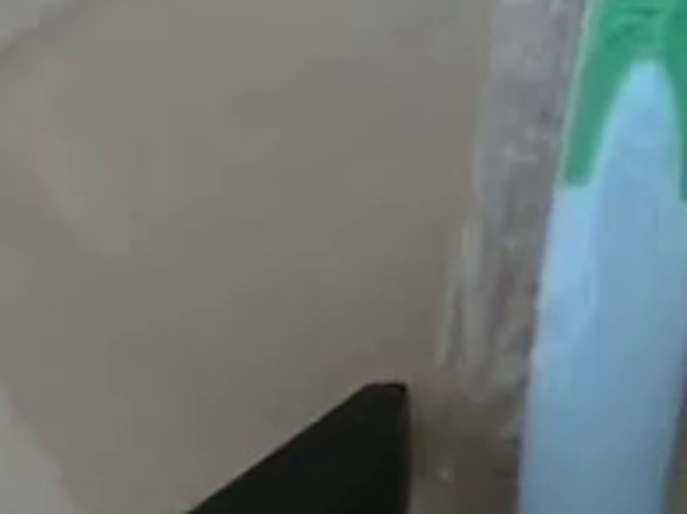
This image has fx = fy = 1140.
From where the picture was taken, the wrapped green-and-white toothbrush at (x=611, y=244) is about 93mm away.
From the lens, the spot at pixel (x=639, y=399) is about 94mm away.
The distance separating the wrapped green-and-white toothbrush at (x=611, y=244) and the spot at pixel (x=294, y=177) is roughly 36mm.
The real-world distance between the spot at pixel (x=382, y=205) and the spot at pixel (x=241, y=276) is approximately 16mm.
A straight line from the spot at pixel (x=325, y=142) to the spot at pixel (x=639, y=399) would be 41mm long.
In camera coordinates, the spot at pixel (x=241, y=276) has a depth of 117mm.
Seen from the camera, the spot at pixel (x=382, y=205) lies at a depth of 114mm.
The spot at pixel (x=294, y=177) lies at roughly 116mm from the camera.
